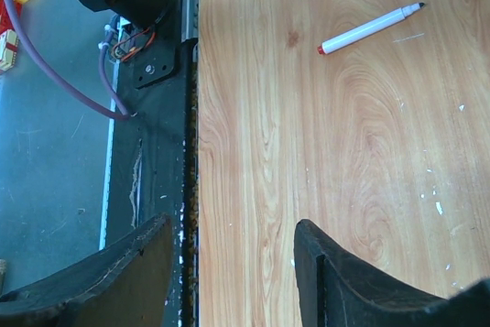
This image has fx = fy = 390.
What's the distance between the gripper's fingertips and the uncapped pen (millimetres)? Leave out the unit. 237
